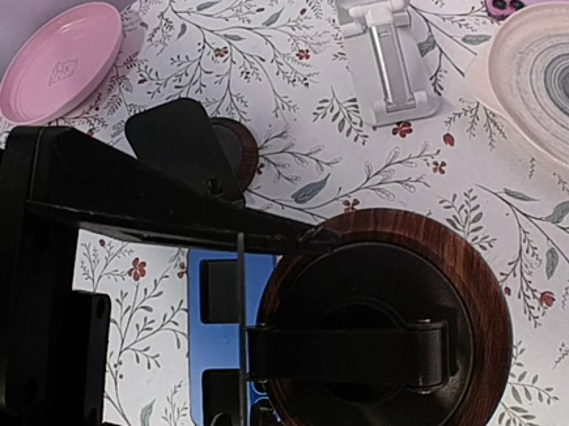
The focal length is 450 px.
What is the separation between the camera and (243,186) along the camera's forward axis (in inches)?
14.35

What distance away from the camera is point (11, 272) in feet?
0.284

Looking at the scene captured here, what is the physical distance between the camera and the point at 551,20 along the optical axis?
338mm

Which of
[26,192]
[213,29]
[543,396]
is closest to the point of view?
[26,192]

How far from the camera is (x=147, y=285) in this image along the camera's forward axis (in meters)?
0.354

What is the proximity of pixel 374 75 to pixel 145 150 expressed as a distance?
203 mm

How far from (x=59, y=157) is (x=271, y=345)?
3.40 inches

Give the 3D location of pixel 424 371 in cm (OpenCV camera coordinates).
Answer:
(3.9, 4.3, 11.3)

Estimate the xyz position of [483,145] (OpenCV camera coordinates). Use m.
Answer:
(0.158, -0.052, 0.328)

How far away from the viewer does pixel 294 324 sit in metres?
0.148

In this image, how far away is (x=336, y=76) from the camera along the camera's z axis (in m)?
0.390

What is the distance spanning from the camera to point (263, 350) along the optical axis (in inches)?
5.53

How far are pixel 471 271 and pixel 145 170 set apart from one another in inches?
3.77

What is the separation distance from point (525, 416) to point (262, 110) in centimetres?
32.5

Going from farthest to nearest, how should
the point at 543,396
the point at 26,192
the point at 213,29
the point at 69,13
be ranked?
the point at 69,13
the point at 213,29
the point at 543,396
the point at 26,192

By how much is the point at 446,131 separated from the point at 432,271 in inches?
9.57

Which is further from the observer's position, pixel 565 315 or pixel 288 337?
pixel 565 315

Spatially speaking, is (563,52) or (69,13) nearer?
(563,52)

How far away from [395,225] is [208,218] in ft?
0.207

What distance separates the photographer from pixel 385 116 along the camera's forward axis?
0.343m

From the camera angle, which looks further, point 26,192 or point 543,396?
point 543,396

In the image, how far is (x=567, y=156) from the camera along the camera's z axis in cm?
29.5

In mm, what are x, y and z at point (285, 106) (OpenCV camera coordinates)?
(2, -95, 390)
